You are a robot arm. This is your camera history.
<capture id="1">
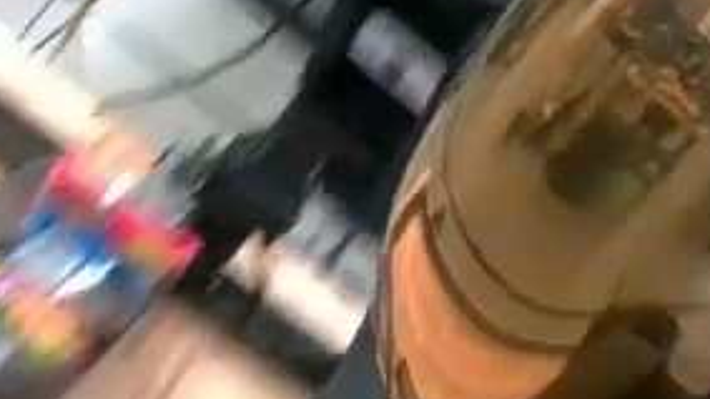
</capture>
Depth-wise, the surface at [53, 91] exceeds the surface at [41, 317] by 33.1 cm.
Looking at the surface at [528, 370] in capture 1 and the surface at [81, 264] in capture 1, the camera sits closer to the surface at [528, 370] in capture 1.
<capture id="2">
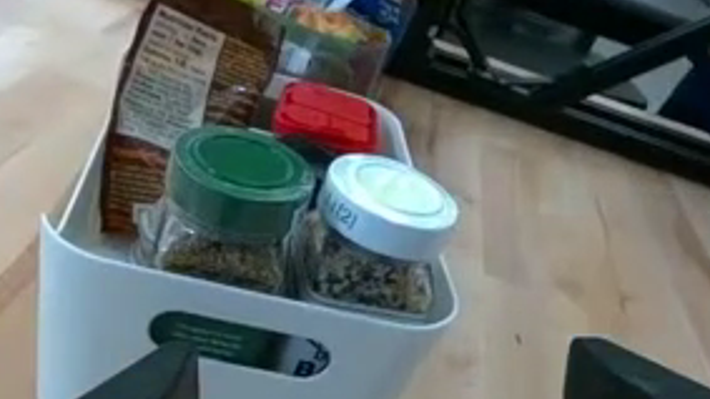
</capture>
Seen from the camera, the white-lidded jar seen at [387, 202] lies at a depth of 25.2 cm.
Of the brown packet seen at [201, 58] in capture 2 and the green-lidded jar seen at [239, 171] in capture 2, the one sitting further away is the brown packet.
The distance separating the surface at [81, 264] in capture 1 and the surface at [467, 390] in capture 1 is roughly 50.7 cm.
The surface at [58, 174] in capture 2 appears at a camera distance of 41.9 cm.
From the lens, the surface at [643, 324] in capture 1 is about 6.2 cm away.
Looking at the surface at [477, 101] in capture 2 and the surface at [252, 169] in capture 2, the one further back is the surface at [477, 101] in capture 2.
